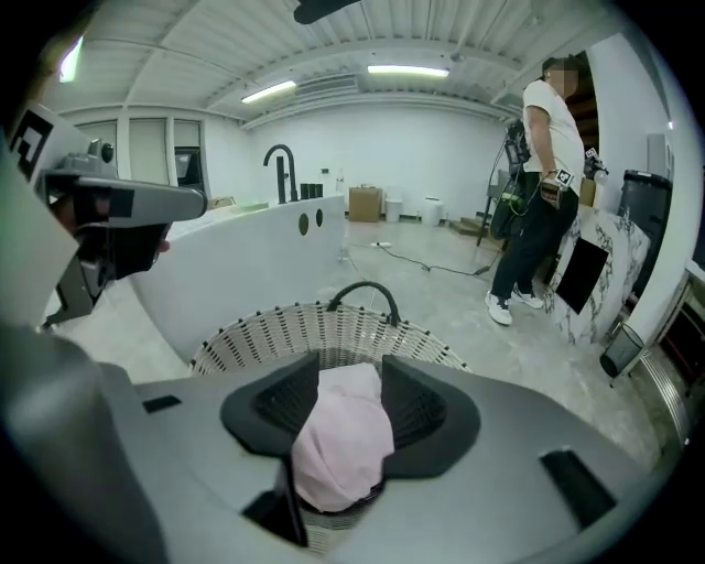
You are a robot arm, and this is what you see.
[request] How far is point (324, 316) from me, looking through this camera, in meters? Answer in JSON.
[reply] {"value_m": 0.339}
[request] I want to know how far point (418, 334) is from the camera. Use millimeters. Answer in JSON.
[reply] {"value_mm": 277}
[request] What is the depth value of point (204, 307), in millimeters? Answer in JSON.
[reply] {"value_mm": 336}
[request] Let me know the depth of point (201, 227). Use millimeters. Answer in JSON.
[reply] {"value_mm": 302}
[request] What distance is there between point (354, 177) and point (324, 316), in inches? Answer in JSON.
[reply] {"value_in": 151.7}
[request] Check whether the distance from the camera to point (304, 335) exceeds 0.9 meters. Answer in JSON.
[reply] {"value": false}
